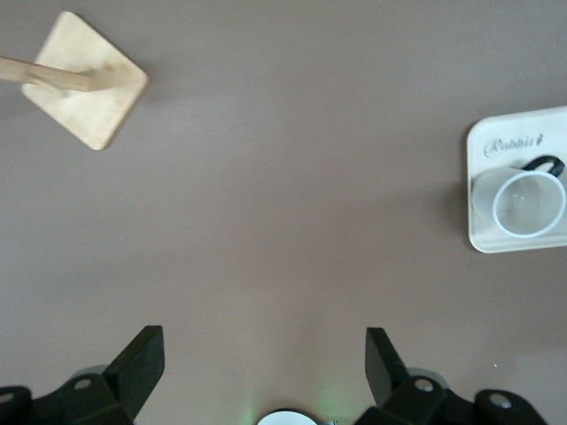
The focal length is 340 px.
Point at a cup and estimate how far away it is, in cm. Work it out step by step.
Location: (528, 202)
Edge pixels: (514, 168), (532, 236)
Apparent size = sqrt((532 - 514)^2 + (236 - 168)^2) = 70 px
True size ≈ 10.2 cm
Distance from the camera = focal length * true size / apparent size = 340 * 10.2 / 70 = 49.5 cm
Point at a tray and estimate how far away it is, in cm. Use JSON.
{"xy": [496, 146], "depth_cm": 54.0}
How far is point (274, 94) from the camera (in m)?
0.551
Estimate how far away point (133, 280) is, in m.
0.658
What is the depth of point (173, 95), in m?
0.564
